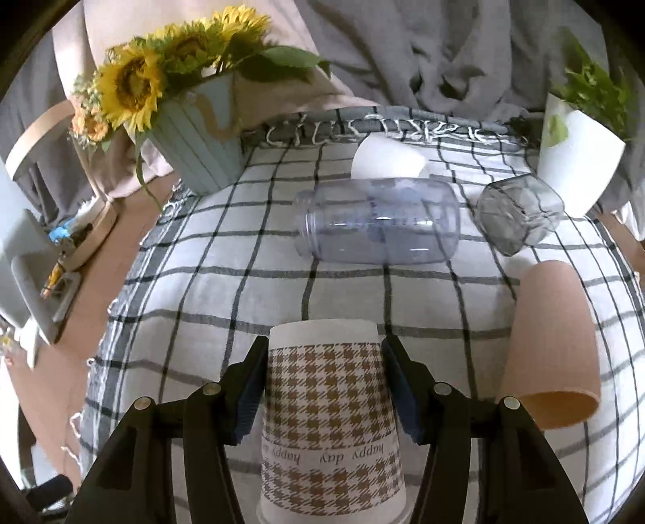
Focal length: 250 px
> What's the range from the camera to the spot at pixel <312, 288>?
The camera is 20.1 centimeters from the spot at pixel <312, 288>.
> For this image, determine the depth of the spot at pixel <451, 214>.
Close to 15.6 centimeters.
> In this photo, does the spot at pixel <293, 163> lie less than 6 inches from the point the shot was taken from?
No.
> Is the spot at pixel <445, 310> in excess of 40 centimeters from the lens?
No.
